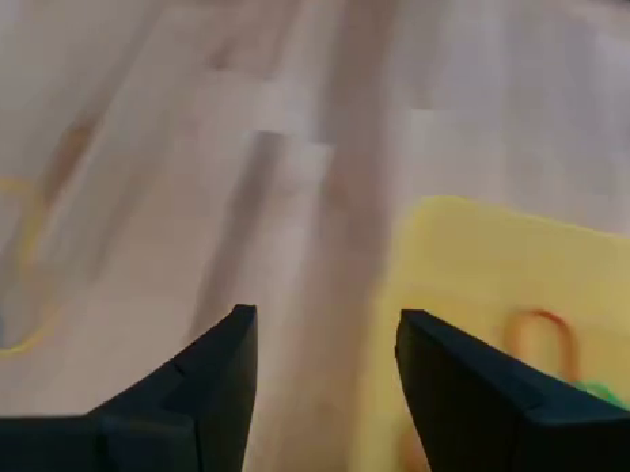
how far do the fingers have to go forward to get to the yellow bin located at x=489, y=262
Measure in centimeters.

8.4 cm

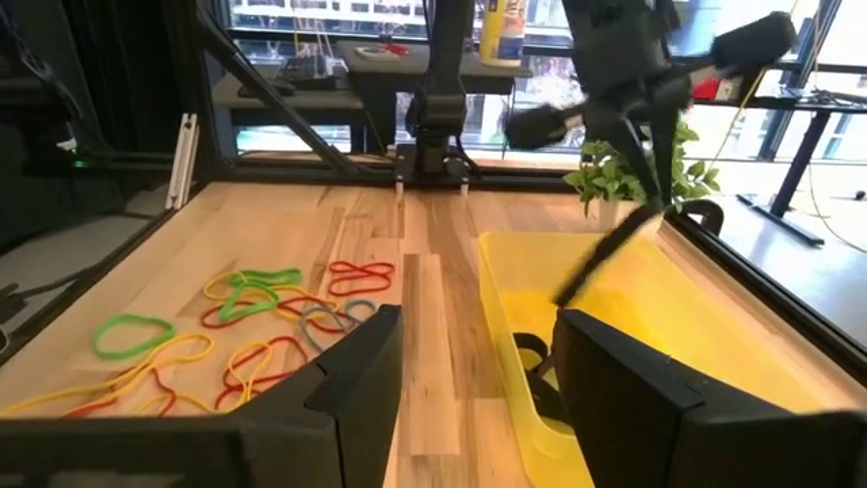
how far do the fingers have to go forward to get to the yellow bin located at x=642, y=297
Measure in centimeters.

32.3 cm

